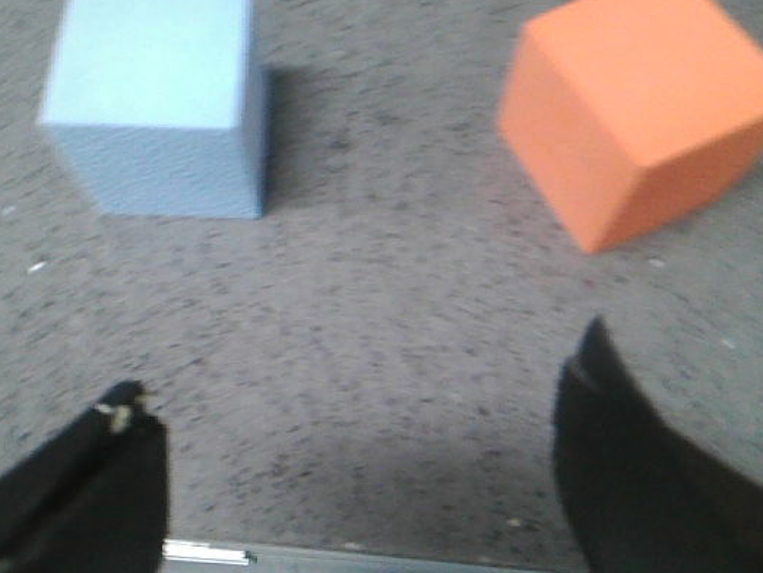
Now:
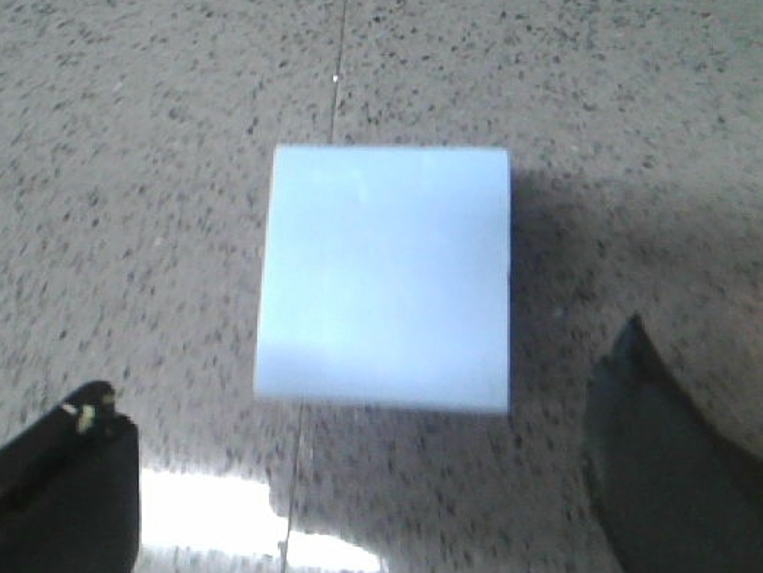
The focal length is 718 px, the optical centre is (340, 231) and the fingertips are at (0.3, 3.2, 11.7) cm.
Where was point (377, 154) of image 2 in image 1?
out of view
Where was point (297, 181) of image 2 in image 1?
[88, 0]
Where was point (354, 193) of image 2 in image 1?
[131, 9]
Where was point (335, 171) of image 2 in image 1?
out of view
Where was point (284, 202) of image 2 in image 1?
[77, 11]
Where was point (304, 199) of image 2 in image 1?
[93, 9]
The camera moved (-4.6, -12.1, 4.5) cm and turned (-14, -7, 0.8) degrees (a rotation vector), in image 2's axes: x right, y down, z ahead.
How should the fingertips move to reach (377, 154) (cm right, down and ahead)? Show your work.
Match in image 1: out of view, so can't triangulate
Estimated depth ≈ 18.0 cm
Right of the camera = (x - centre x) · depth / focal length = (377 - 340) · 18.0 / 718 = 0.9 cm
Down from the camera = (y - centre y) · depth / focal length = (154 - 231) · 18.0 / 718 = -1.9 cm
Offset = (right, down, depth) - fingertips = (0.9, -1.9, 18.0) - (0.3, 3.2, 11.7) = (0.6, -5.1, 6.3) cm
Between the fingers? no
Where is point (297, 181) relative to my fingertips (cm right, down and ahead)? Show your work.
Match in image 1: (88, 0)
Lens distortion: small
With the camera's turn undone = (88, 0) rotated by (14, 7, -0.8) degrees = (156, -198)
Parallax in y = -198 - 181 = -379 px
Pixels from centre = -198 - 231 = -429 px
Depth = (focal length · move down - pixels from centre · move ahead) / parallax = (718 · (-12.1) - (-429) · 4.5) / (-379) = (-8687.8 - (-1930.5)) / (-379) = -6757.3 / (-379) = 17.8 cm
Right of the camera = (x - centre x) · depth / focal length = (297 - 340) · 17.8 / 718 = -1.1 cm
Down from the camera = (y - centre y) · depth / focal length = (181 - 231) · 17.8 / 718 = -1.2 cm
Offset = (right, down, depth) - fingertips = (-1.1, -1.2, 17.8) - (0.3, 3.2, 11.7) = (-1.4, -4.4, 6.1) cm
Between the fingers? no
